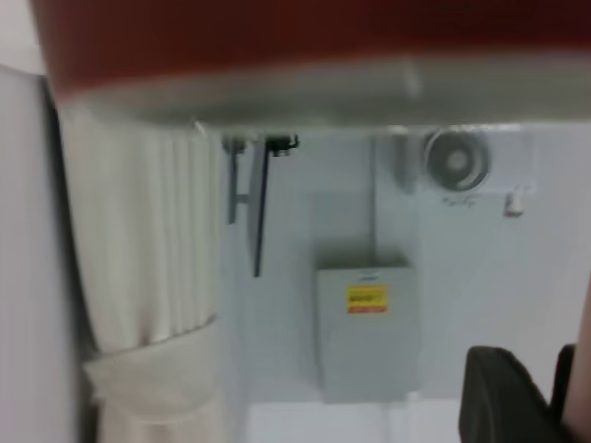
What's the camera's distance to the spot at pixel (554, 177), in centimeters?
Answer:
It's 307.8 centimeters away.
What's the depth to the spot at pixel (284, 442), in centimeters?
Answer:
The depth is 332.9 centimeters.
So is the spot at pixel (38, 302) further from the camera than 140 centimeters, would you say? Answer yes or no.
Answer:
No.
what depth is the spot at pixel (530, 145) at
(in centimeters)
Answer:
Its depth is about 299.8 centimeters.
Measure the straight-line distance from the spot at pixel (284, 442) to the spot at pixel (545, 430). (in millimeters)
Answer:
approx 3445 millimeters
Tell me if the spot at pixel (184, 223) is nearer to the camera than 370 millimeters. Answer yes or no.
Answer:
No.
